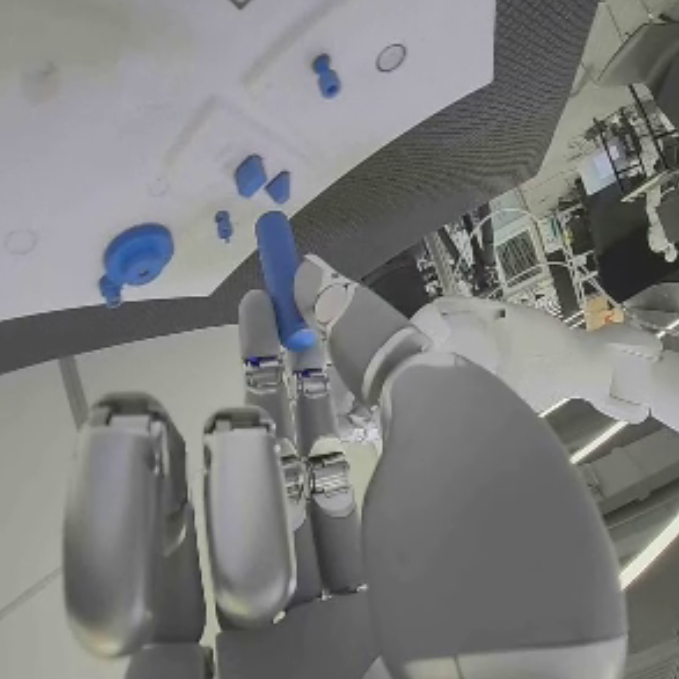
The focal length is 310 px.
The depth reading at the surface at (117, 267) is 22.5 cm.
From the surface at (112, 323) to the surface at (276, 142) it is 27.0 cm.
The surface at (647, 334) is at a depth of 29.8 cm.
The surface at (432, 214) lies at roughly 55.9 cm from the camera.
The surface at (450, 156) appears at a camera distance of 37.5 cm.
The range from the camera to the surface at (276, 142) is 22.6 cm.
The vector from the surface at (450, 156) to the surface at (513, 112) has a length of 9.4 cm.
